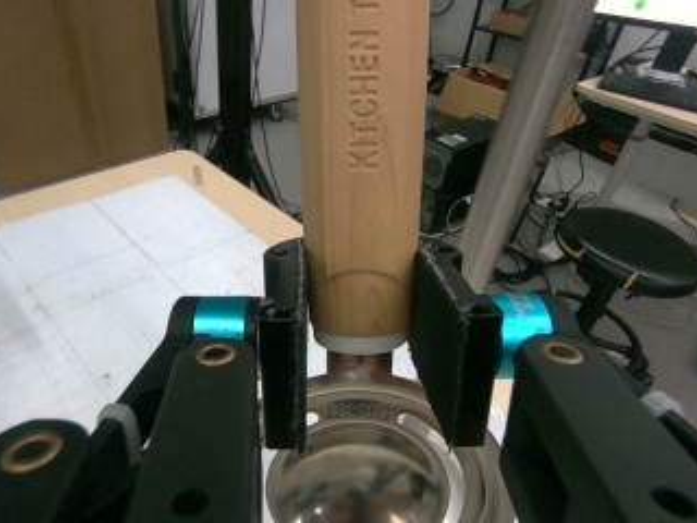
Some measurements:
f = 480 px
<question>Along the viewing direction, how far away is the spot at (x=81, y=408)?</question>
<answer>Close to 38.7 centimeters.</answer>
<question>How far off is the wooden-handled utensil seen at (x=360, y=142) from whoever took this picture?</question>
<answer>Roughly 8.6 centimeters.</answer>
<question>I want to know how far the wooden-handled utensil seen at (x=360, y=142) is from the spot at (x=42, y=51).</question>
<answer>Straight line: 196.1 centimeters.</answer>
<question>what depth is the spot at (x=393, y=197) at</question>
<answer>Estimated at 9.1 centimeters.</answer>
